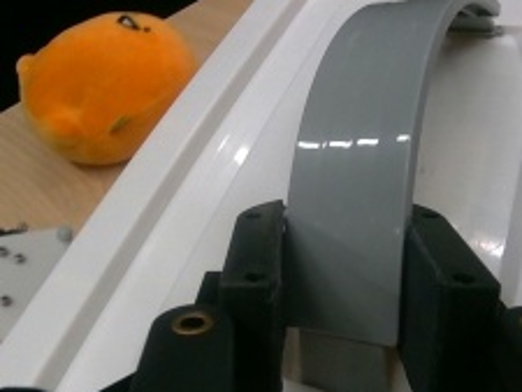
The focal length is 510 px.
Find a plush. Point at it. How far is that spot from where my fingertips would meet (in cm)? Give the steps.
Where the fingertips would meet: pixel (326, 251), depth ≈ 11.2 cm
Plush: pixel (105, 77), depth ≈ 37.6 cm
Ahead = object depth - fingertip depth = 37.6 - 11.2 = 26.4 cm
Right of the fingertips ≈ -14.4 cm
Down from the fingertips ≈ -11.5 cm
Distance = √(ahead² + right² + down²) = √(26.4² + (-14.4)² + (-11.5)²) = 32.2 cm
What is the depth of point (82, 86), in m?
0.376
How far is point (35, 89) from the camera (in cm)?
38.3
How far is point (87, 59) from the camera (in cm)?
37.2
